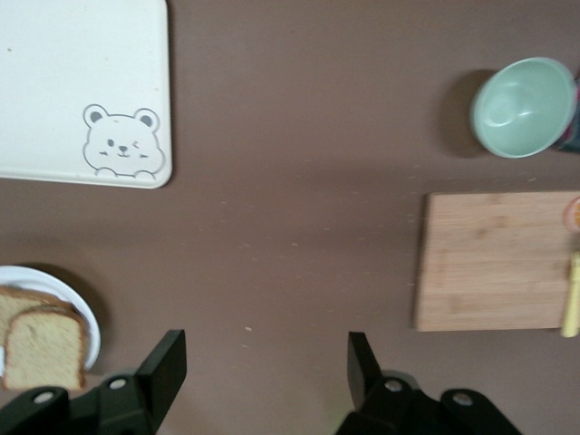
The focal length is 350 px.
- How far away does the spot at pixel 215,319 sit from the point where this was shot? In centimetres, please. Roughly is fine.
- 59 centimetres
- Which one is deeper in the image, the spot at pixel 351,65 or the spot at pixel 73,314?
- the spot at pixel 73,314
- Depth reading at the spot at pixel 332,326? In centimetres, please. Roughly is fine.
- 60 centimetres
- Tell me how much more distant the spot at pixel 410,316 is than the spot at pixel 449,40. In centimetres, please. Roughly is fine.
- 13 centimetres
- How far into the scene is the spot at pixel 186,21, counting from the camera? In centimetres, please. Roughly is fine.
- 45 centimetres
